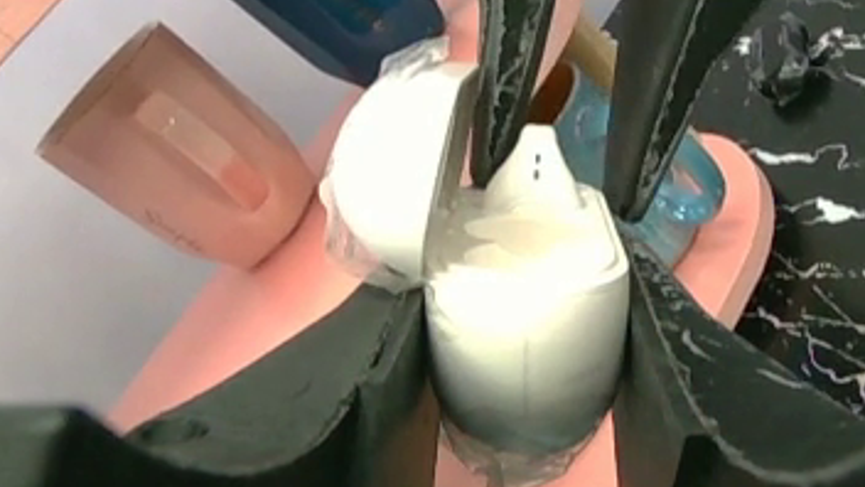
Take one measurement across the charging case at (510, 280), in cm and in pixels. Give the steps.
Real span ~ 5.0 cm
Edges: (396, 73), (592, 428)
Apparent span = sqrt((592 - 396)**2 + (428 - 73)**2) = 406 px
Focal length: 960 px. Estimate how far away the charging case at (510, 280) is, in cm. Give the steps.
Distance = focal length * real span / apparent span = 960 * 5.0 / 406 = 11.8 cm
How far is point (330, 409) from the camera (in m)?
0.079
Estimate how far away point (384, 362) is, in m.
0.092
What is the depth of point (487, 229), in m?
0.119
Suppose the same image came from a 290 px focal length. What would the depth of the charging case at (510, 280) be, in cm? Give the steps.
Distance = focal length * real span / apparent span = 290 * 5.0 / 406 = 3.6 cm
